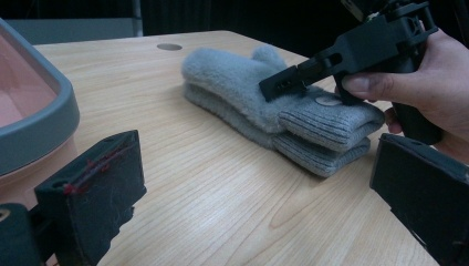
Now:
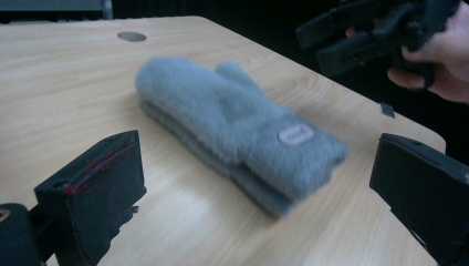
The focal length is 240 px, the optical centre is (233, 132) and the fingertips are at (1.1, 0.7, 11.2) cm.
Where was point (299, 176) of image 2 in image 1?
[339, 126]
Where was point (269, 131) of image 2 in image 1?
[306, 98]
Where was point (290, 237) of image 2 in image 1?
[336, 195]
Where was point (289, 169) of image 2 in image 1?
[329, 121]
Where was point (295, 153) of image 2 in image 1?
[333, 110]
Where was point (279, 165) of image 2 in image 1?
[321, 120]
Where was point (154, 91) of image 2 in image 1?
[202, 72]
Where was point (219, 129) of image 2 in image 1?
[261, 101]
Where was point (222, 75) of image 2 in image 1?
[261, 60]
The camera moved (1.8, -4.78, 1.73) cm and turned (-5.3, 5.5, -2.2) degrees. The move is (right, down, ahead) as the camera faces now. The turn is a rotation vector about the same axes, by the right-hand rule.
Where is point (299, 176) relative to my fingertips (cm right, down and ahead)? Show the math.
In image 1: (339, 126)
Lens distortion: small
With the camera's turn undone = (339, 126) rotated by (5.3, -5.5, 2.2) degrees = (314, 108)
Shift in y = 108 - 176 = -68 px
Pixels from centre = 108 - 132 = -24 px
Depth = (focal length * move down - pixels from centre * move ahead) / shift = (240 * (-4.78) - (-24) * 1.73) / (-68) = (-1147.2 - (-41.52)) / (-68) = -1105.68 / (-68) = 16.3 cm
Right of the camera = (x - centre x) * depth / focal length = (299 - 233) * 16.3 / 240 = 4.5 cm
Down from the camera = (y - centre y) * depth / focal length = (176 - 132) * 16.3 / 240 = 3.0 cm
Offset = (right, down, depth) - fingertips = (4.5, 3.0, 16.3) - (1.1, 0.7, 11.2) = (3.4, 2.3, 5.1) cm
Between the fingers? no
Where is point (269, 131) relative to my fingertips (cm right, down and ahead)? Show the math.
In image 1: (306, 98)
Lens distortion: small
With the camera's turn undone = (306, 98) rotated by (5.3, -5.5, 2.2) degrees = (284, 78)
Shift in y = 78 - 131 = -53 px
Pixels from centre = 78 - 132 = -54 px
Depth = (focal length * move down - pixels from centre * move ahead) / shift = (240 * (-4.78) - (-54) * 1.73) / (-53) = (-1147.2 - (-93.42)) / (-53) = -1053.78 / (-53) = 19.9 cm
Right of the camera = (x - centre x) * depth / focal length = (269 - 233) * 19.9 / 240 = 3.0 cm
Down from the camera = (y - centre y) * depth / focal length = (131 - 132) * 19.9 / 240 = -0.1 cm
Offset = (right, down, depth) - fingertips = (3.0, -0.1, 19.9) - (1.1, 0.7, 11.2) = (1.9, -0.8, 8.7) cm
Between the fingers? no
